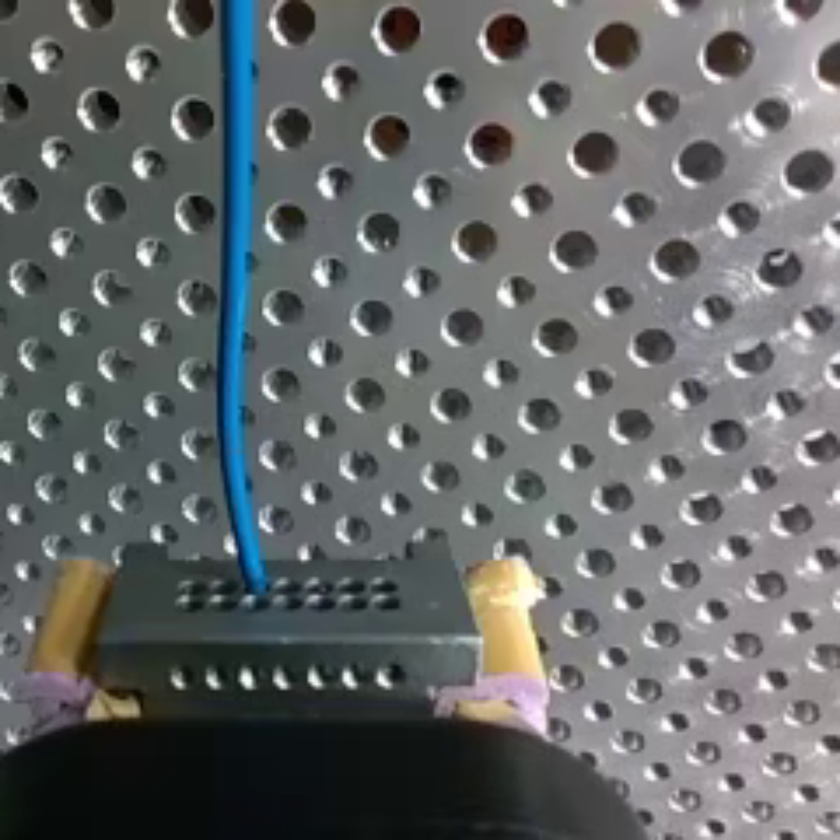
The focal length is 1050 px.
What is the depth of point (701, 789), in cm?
29.7
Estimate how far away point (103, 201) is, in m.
0.233
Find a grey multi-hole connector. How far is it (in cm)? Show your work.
Position in the image: (341, 645)
Edge pixels: (102, 633), (473, 629)
Apparent size = sqrt((473 - 102)^2 + (633 - 629)^2) = 371 px
Physical size: about 4.1 cm
Depth = focal length * physical size / apparent size = 1050 * 4.1 / 371 = 11.6 cm
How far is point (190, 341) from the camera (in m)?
0.246
